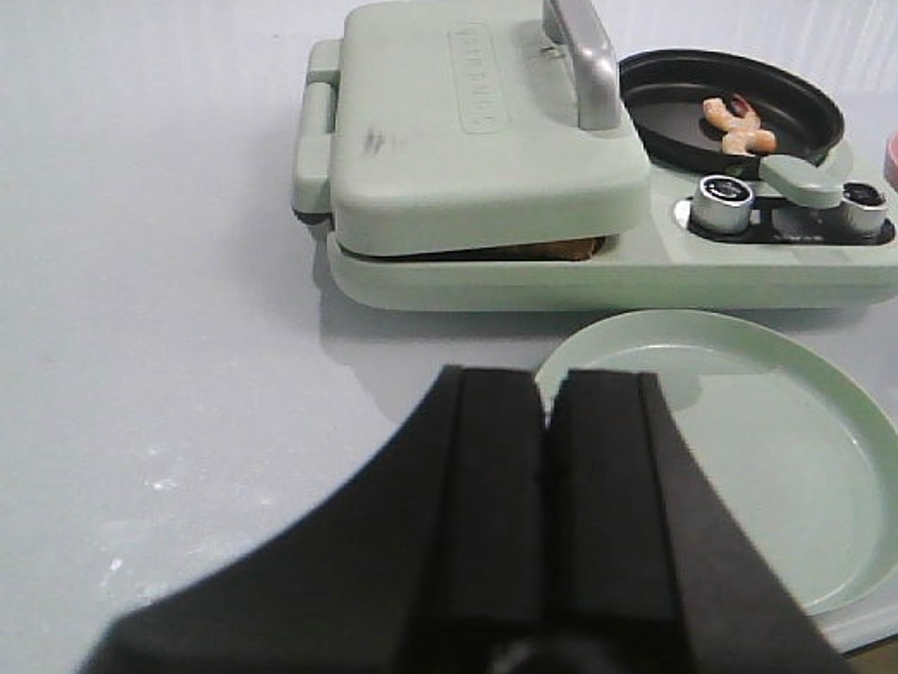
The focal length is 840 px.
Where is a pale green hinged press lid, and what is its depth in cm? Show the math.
Pixel: (465, 148)
Edge pixels: (333, 137), (621, 103)
Size in the image = √((621 − 333)² + (137 − 103)²) = 290 px
Real size ≈ 15.2 cm
Depth = focal length × real size ÷ size in the image = 840 × 15.2 ÷ 290 = 44.0 cm
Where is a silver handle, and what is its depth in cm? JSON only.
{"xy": [572, 21], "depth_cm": 46.6}
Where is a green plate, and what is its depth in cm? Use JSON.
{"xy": [797, 449], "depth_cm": 41.8}
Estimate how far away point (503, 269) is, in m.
0.423
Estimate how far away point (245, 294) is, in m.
0.475
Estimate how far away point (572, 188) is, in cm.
40.9
